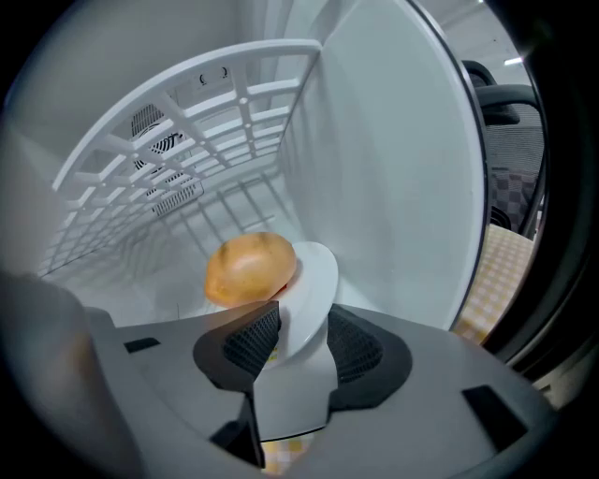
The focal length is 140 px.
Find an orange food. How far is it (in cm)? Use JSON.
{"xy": [248, 269], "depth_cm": 10.6}
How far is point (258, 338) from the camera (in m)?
0.079
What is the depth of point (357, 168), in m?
0.061
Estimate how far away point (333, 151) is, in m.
0.069
